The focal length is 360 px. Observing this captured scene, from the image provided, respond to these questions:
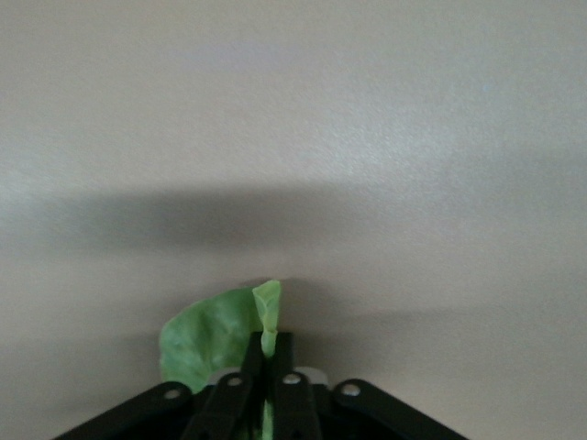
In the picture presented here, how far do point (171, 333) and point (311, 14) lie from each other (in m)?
0.15

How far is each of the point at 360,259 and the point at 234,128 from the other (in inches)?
3.13

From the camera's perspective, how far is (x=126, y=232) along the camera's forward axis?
15.8 centimetres

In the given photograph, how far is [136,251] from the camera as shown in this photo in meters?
0.16

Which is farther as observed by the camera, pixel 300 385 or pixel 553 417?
pixel 553 417

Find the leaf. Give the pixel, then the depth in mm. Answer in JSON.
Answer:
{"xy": [215, 335], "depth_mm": 154}

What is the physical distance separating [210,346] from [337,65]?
132 mm

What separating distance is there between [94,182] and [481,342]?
0.19m

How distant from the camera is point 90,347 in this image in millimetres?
166

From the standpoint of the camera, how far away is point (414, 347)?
0.538 feet

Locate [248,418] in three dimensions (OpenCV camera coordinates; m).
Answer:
(-0.015, 0.061, 0.109)

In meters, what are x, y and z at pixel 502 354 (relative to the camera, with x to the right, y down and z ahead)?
(0.096, 0.062, 0.164)

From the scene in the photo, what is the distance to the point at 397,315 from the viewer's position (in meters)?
0.16

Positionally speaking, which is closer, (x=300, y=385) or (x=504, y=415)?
(x=300, y=385)

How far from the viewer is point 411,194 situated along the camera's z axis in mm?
157

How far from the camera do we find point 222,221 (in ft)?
0.52

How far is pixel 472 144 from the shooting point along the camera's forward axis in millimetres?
155
